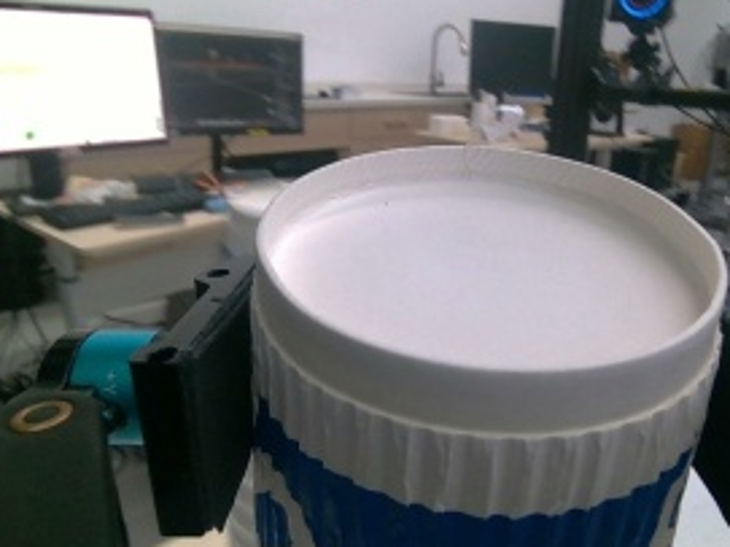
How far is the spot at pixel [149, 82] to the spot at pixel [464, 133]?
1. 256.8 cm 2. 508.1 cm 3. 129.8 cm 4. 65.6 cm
3
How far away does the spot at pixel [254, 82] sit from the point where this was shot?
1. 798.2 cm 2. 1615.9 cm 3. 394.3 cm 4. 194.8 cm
4
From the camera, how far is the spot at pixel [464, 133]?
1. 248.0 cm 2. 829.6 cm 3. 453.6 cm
1
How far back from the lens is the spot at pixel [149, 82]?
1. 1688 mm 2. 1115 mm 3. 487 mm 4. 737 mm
1
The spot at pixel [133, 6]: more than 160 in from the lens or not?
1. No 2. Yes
1
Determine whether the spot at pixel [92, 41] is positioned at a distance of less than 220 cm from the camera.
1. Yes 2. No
1
